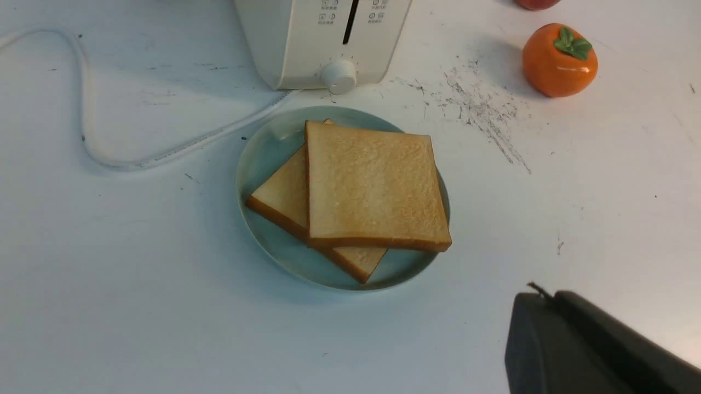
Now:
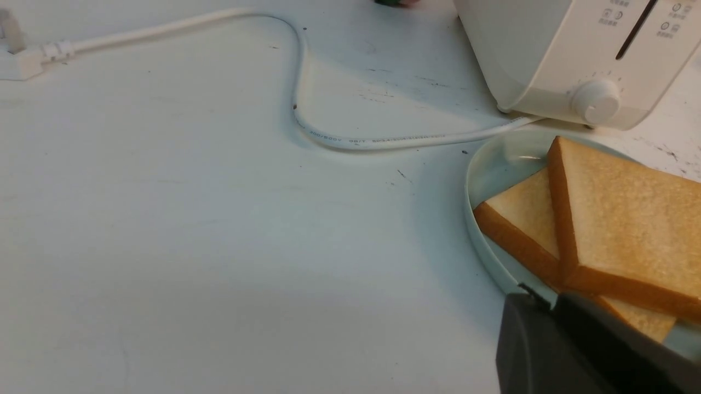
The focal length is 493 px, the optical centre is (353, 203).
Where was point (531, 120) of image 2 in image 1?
[300, 90]
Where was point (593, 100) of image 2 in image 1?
[334, 79]
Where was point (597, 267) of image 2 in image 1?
[323, 235]
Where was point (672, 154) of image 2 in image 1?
[421, 88]
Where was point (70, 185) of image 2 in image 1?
out of view
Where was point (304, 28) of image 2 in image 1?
[80, 36]
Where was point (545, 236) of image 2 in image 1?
[298, 210]
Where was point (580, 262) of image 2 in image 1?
[311, 236]
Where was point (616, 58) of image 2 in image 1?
[343, 43]
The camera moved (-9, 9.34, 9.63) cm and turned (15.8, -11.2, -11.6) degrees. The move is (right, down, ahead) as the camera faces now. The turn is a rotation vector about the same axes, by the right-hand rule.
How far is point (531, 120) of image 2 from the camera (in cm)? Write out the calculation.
In image 1: (300, 90)
Lens distortion: small
With the camera's turn undone = (300, 90) rotated by (-15.8, 11.2, 11.6) degrees = (406, 229)
Parallax in x = 406 - 531 = -125 px
Pixels from centre = 406 - 353 = 53 px
Depth = (focal length × move right - pixels from centre × move ahead) / parallax = (493 × (-9) - 53 × 9.63) / (-125) = (-4437 - 510.39) / (-125) = -4947.39 / (-125) = 39.6 cm
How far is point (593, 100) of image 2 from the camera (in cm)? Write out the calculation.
In image 1: (334, 79)
Lens distortion: small
With the camera's turn undone = (334, 79) rotated by (-15.8, 11.2, 11.6) degrees = (442, 225)
Parallax in x = 442 - 593 = -151 px
Pixels from centre = 442 - 353 = 89 px
Depth = (focal length × move right - pixels from centre × move ahead) / parallax = (493 × (-9) - 89 × 9.63) / (-151) = (-4437 - 857.07) / (-151) = -5294.07 / (-151) = 35.1 cm
